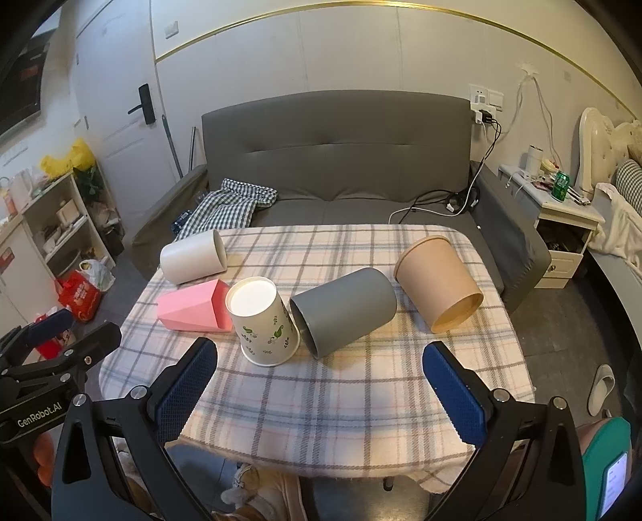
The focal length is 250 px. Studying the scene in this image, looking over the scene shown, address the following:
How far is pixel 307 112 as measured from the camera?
2.656 feet

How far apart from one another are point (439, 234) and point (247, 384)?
0.394 meters

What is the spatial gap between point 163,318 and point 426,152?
0.957 metres

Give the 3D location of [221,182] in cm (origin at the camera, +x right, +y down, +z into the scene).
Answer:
(-46.3, -40.4, 103.2)

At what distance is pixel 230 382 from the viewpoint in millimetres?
242

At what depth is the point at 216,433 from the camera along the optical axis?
0.643 ft

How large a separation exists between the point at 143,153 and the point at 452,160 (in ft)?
5.457

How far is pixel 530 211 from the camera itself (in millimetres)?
685

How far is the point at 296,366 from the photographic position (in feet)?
0.838

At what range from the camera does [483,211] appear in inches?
29.11

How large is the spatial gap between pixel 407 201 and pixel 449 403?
0.955 metres

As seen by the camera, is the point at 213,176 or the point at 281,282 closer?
the point at 281,282

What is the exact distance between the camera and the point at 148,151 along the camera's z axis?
1.101 meters

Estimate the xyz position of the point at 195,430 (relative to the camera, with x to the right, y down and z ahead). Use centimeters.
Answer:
(-13.3, 17.1, 19.5)

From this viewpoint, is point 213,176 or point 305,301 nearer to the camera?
point 305,301

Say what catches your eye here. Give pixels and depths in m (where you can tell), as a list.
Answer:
- grey cup (345, 311): 0.234 m
- white cup (193, 257): 0.342 m
- grey sofa (337, 152): 0.883 m
- tan paper cup (439, 287): 0.236 m
- plaid tablecloth (345, 385): 0.235 m
- nightstand (566, 225)

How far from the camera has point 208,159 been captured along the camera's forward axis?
0.989m

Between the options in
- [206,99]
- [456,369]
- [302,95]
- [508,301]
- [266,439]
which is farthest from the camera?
[206,99]
